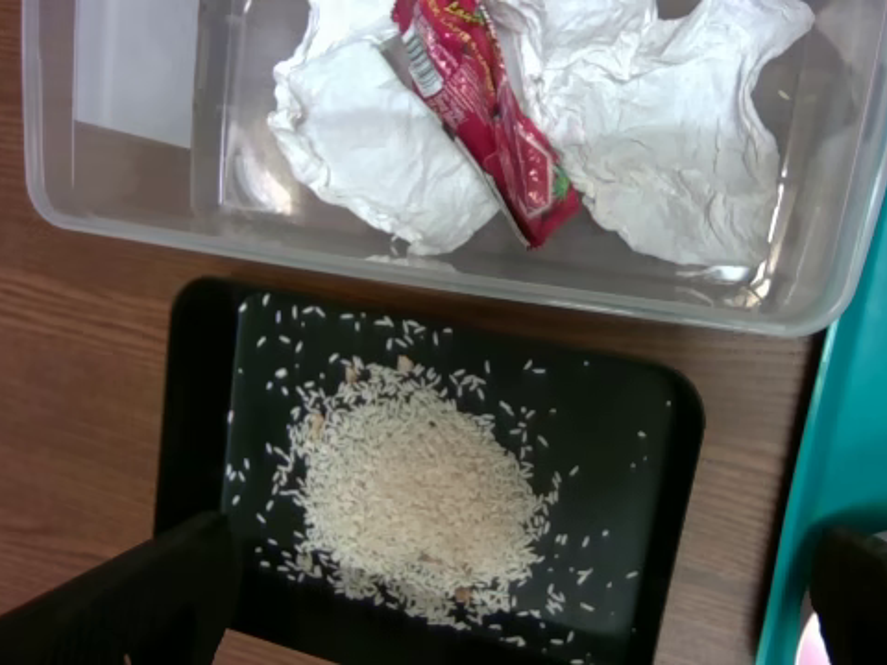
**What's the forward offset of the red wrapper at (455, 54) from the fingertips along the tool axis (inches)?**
8.9 in

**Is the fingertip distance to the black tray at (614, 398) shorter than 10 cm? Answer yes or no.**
no

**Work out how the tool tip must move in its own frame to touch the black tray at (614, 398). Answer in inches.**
1.7 in to the right, 3.5 in down, 7.4 in forward

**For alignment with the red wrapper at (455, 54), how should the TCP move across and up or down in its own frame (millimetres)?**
33 mm to the left, 67 mm up

